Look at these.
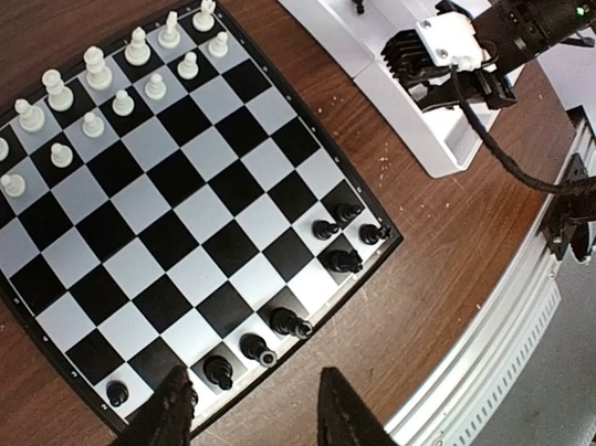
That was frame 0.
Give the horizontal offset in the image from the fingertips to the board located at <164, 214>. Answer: 2.5 in to the left.
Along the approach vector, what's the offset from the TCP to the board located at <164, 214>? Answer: 6.5 in from the fingertips.
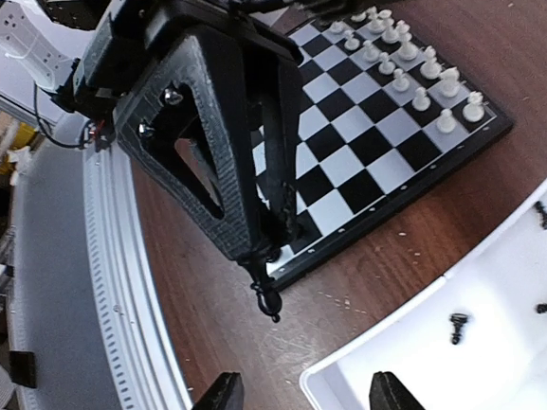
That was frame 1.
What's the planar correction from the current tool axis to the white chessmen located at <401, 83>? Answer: 3.7 in to the right and 3.6 in up in the tool frame.
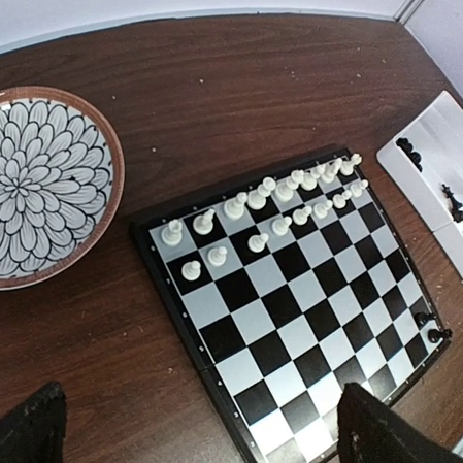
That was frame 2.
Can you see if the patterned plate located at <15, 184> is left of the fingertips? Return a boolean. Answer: true
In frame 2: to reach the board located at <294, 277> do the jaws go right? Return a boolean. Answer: true
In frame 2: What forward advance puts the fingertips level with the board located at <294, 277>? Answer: 8.1 in forward.
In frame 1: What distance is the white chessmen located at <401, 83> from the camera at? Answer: Close to 11.1 in.
